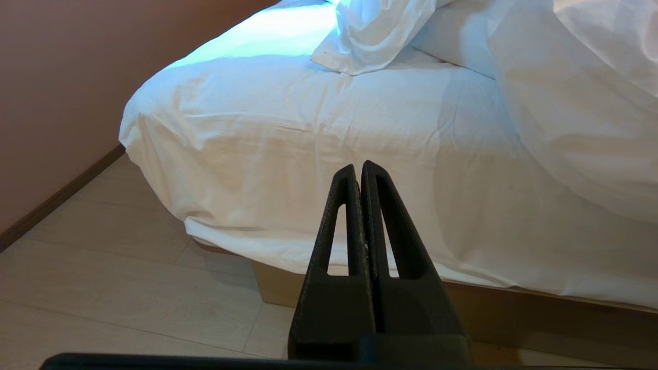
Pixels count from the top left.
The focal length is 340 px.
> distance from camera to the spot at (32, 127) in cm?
108.8
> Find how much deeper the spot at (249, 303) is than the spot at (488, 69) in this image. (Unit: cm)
38.8
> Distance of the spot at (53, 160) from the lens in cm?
116.6
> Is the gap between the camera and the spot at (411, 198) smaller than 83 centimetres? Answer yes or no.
Yes.
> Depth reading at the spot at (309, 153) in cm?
48.7
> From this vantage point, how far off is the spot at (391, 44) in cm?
50.1
